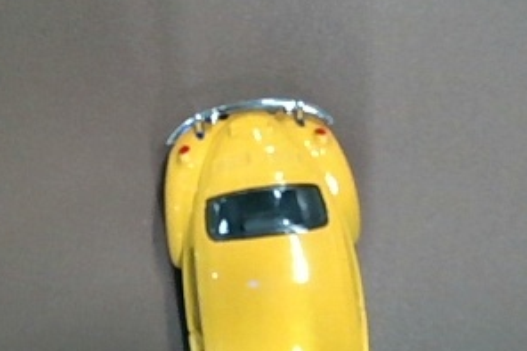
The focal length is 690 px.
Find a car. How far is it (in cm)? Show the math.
Location: (262, 196)
Opposite edges: (185, 323), (364, 308)
Apparent size = √((364 - 185)² + (323 - 308)²) = 180 px
Actual size ≈ 4.0 cm
Distance from the camera = focal length × actual size / apparent size = 690 × 4.0 / 180 = 15.3 cm
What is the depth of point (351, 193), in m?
0.159
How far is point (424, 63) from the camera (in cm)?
17.3
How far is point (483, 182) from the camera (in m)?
0.176
